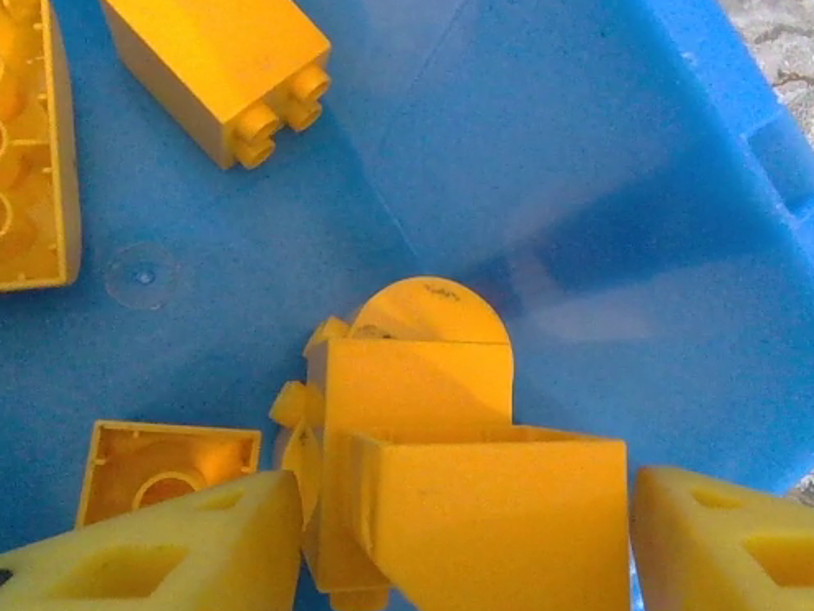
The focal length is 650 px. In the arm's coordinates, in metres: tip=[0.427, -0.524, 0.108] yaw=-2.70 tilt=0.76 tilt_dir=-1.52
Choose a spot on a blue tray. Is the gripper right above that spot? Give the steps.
Blue tray: pixel (553, 130)
Where the gripper would land: (463, 504)
Error right in the image ≈ 0.013 m
Error up in the image ≈ 0.057 m
Image right, in the arm's axes = (cos(yaw), sin(yaw)) = (cos(-2.70), sin(-2.70)) = (-0.904, -0.427)
Image up, in the arm's axes = (-sin(yaw), cos(yaw)) = (0.427, -0.904)
Move = error right × image right + error up × image up = 0.013 × (-0.904, -0.427) + 0.057 × (0.427, -0.904) = (0.013, -0.057) m
New position = tip + move = (0.427, -0.524) + (0.013, -0.057) = (0.440, -0.581) m
Distance to move = √(0.013² + (-0.057)²) = 0.058 m
Lined up (within 0.02 m)? 0.058 ≥ 0.02, so no
